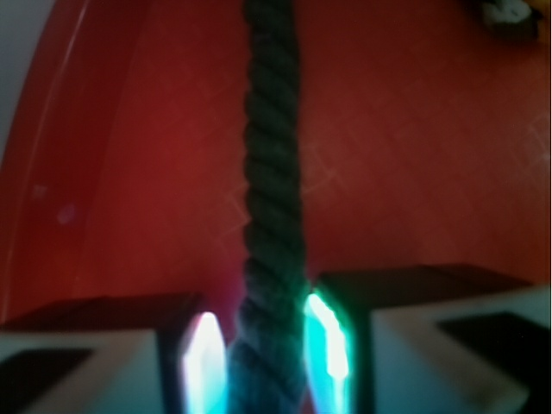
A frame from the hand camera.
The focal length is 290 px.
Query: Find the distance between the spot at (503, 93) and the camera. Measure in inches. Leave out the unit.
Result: 2.5
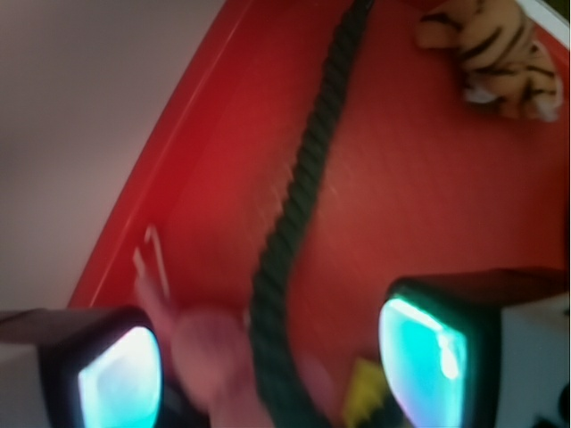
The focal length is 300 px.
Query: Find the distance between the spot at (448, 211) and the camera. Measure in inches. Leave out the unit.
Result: 4.7
